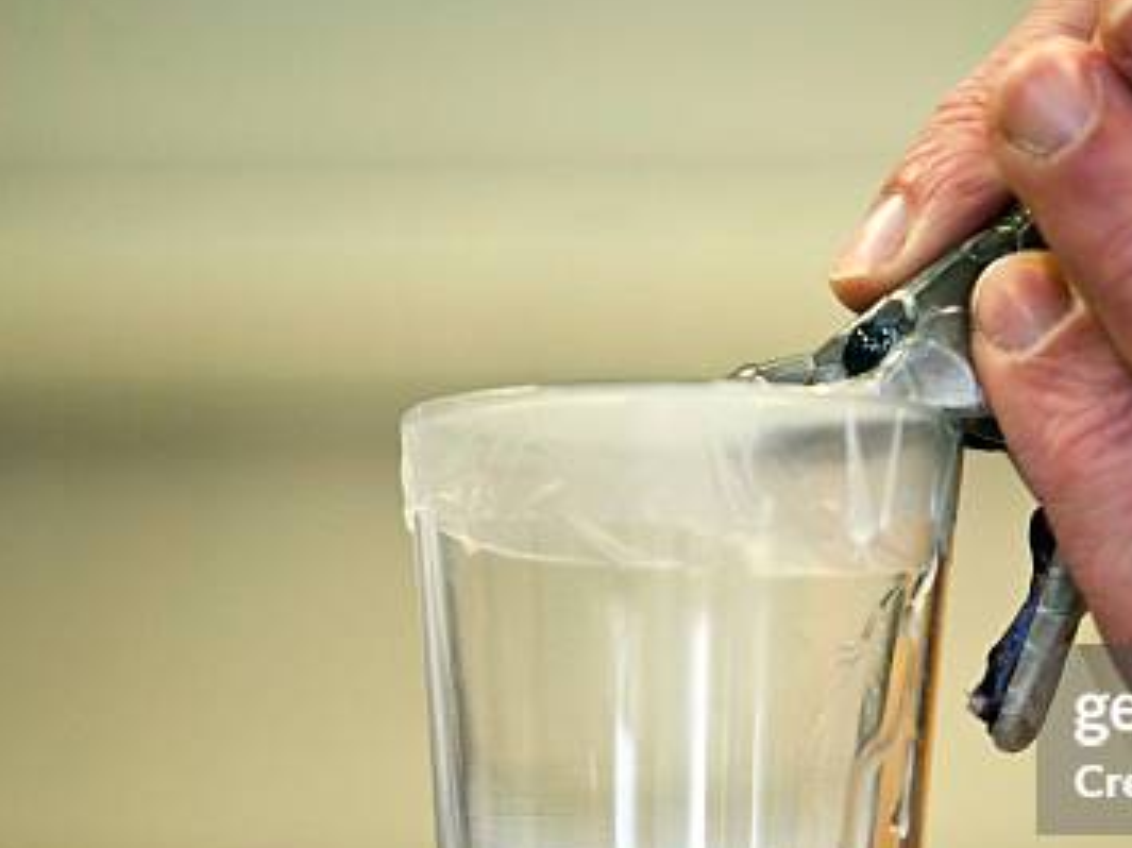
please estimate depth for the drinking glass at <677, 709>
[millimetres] 478
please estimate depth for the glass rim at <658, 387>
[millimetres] 477
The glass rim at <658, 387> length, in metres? 0.068
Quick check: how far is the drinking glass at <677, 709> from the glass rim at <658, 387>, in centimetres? 3.9
